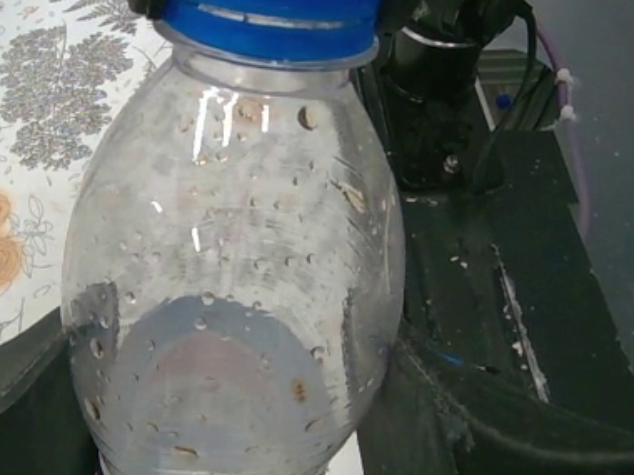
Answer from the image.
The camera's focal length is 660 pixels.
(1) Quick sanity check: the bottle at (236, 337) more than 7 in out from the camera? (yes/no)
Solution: No
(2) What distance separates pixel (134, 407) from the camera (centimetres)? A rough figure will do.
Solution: About 10 cm.
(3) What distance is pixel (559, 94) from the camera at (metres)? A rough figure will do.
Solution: 0.50 m.
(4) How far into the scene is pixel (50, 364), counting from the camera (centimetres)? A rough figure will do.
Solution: 9 cm.
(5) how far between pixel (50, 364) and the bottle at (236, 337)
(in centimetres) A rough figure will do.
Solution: ~3 cm
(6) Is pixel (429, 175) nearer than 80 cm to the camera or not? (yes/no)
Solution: Yes
